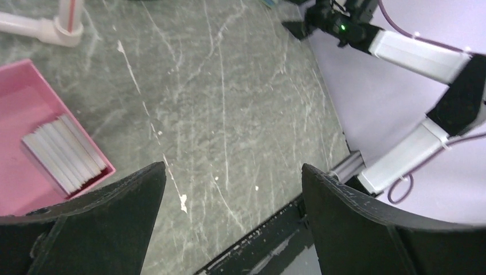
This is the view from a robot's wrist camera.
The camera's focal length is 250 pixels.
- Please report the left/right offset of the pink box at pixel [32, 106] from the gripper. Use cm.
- left 28.5 cm
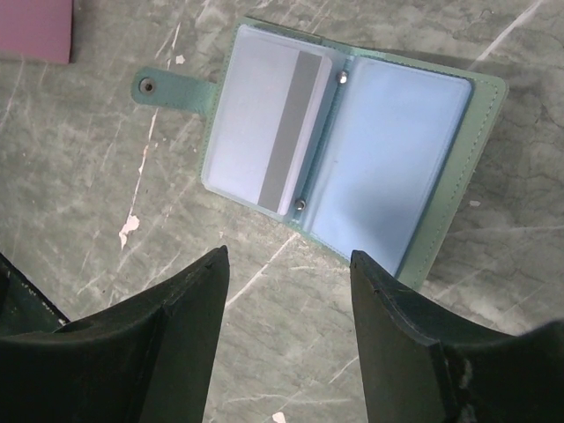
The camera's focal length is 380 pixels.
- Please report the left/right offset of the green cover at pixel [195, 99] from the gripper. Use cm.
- left 6.2 cm
